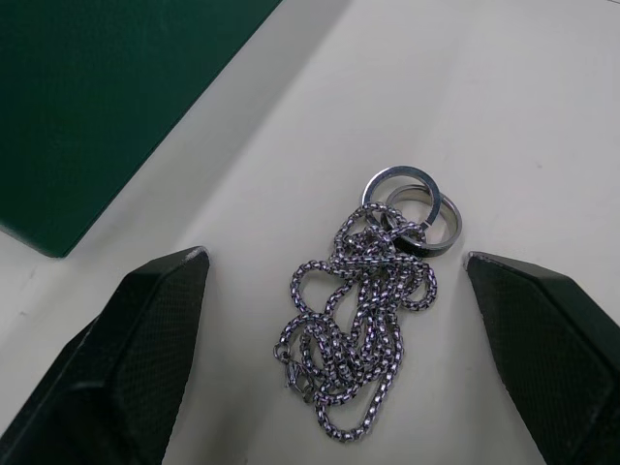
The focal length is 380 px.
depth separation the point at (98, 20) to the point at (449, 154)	0.034m
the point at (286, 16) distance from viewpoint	0.150m
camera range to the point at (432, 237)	0.103m
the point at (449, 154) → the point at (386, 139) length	0.020m
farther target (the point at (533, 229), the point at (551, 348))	the point at (533, 229)
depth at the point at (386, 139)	0.121m
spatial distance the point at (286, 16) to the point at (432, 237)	0.108m
